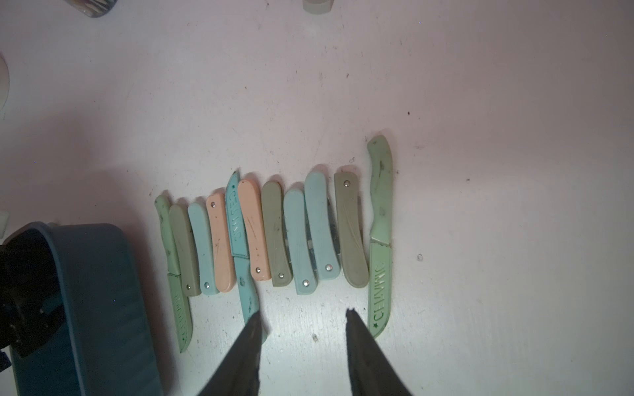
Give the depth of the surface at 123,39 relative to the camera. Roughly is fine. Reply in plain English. The surface at 123,39 is at a depth of 29 centimeters.
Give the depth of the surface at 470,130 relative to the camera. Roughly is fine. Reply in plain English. The surface at 470,130 is at a depth of 19 centimeters.
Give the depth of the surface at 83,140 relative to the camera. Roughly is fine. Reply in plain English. The surface at 83,140 is at a depth of 31 centimeters.
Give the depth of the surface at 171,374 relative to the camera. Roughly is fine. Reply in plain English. The surface at 171,374 is at a depth of 26 centimeters.
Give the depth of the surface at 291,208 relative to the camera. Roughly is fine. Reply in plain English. The surface at 291,208 is at a depth of 22 centimeters.
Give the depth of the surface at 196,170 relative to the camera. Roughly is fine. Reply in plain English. The surface at 196,170 is at a depth of 26 centimeters.
